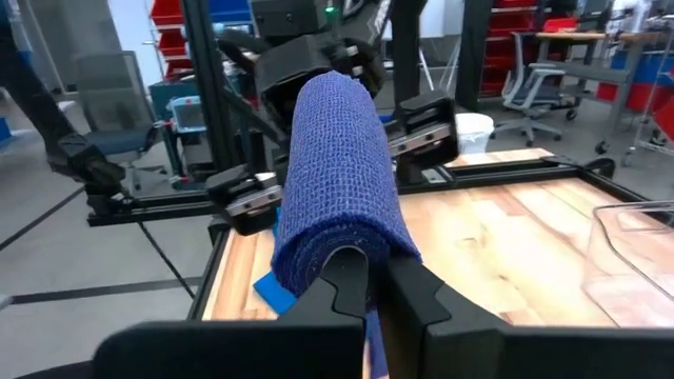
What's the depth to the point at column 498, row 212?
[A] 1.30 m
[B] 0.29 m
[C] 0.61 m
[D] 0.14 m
[C]
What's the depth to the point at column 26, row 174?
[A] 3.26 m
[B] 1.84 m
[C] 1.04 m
[A]
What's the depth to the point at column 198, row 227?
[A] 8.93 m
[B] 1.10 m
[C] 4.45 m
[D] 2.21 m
[D]
